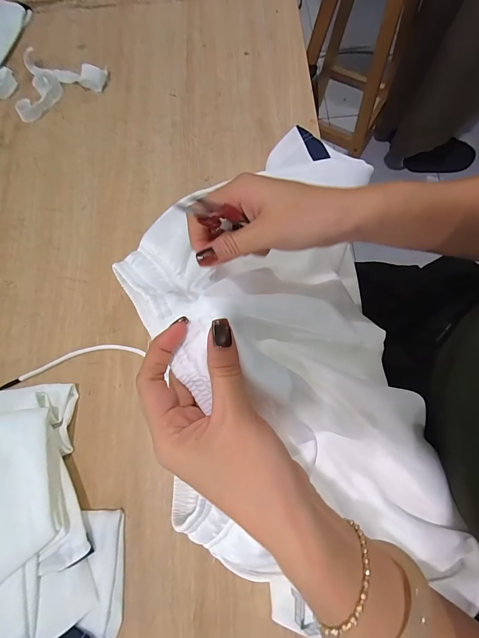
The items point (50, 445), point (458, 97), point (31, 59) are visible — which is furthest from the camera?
point (458, 97)

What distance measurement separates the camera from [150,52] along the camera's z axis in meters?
0.492

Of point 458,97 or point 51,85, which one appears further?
point 458,97

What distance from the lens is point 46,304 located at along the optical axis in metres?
0.399

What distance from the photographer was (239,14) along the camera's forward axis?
516mm

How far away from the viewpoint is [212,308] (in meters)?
0.211

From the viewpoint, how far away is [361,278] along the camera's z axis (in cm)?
39.2

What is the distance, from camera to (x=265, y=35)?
50.2cm

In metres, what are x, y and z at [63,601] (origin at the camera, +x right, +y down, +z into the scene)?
(-0.162, 0.260, 0.298)

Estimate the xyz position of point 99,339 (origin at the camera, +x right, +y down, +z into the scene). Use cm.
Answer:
(-16.7, 2.4, 38.7)

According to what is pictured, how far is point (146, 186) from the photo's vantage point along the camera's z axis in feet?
1.448

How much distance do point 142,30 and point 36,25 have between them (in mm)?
164

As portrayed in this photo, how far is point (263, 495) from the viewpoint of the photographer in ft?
0.543

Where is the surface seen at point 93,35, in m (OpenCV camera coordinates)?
(-0.231, -0.448, 0.513)

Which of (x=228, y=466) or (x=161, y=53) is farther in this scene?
(x=161, y=53)

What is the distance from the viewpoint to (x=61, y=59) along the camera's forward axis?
516 millimetres

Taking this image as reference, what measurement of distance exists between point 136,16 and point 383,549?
750 millimetres

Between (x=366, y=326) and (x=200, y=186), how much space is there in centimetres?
28.8

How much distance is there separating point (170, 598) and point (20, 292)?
0.378 m

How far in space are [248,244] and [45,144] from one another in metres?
0.406

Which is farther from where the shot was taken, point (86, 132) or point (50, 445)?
point (86, 132)

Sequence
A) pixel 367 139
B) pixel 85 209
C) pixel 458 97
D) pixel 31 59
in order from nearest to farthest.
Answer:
pixel 85 209
pixel 31 59
pixel 458 97
pixel 367 139

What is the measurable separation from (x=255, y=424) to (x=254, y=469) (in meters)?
0.022
